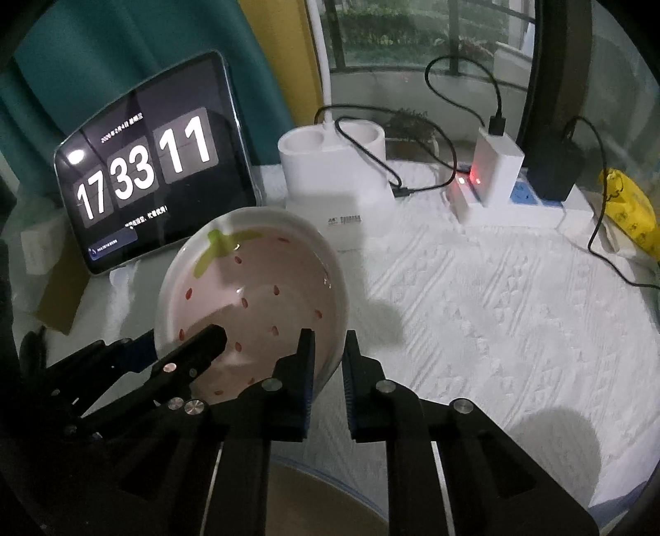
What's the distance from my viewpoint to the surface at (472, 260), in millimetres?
Roughly 187 millimetres

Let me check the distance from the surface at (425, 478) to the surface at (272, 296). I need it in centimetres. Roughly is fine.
Roughly 15 centimetres

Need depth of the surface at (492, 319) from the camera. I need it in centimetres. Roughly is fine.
Roughly 16 centimetres

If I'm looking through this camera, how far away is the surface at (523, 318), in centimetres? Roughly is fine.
Roughly 15 centimetres

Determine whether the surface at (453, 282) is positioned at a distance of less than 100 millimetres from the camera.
Nope

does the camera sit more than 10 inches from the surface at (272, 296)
Nope

